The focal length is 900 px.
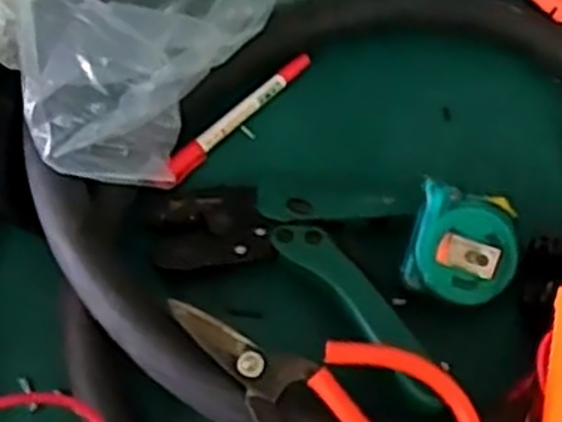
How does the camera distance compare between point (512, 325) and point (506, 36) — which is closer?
point (512, 325)

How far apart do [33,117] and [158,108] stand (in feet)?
0.292

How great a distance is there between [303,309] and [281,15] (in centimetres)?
19.3

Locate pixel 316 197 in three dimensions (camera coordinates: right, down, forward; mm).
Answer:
(22, -8, 561)

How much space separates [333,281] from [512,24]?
0.760ft

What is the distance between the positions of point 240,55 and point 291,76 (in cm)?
4.7

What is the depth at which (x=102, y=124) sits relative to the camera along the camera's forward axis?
51.4 cm

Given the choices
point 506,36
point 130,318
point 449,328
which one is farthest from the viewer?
point 506,36

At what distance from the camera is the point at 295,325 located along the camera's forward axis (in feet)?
1.772

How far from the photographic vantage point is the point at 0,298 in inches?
21.77

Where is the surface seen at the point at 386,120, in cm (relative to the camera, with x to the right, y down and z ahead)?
(7.1, -6.1, 60.7)

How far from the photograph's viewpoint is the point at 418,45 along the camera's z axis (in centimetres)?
62.5

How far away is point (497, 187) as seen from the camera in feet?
1.920

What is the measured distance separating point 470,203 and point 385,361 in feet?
0.373

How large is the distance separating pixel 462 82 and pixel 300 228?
16.6 centimetres

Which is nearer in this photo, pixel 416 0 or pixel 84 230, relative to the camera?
pixel 84 230

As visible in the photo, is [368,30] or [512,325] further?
[368,30]

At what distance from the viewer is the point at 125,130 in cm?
51.8

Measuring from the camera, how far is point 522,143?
59.6cm

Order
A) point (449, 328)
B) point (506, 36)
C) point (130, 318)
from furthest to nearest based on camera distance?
point (506, 36) → point (449, 328) → point (130, 318)

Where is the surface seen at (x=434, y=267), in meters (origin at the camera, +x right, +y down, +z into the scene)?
(0.089, 0.033, 0.529)

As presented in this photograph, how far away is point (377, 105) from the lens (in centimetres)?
61.2

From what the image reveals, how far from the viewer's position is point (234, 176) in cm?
58.2
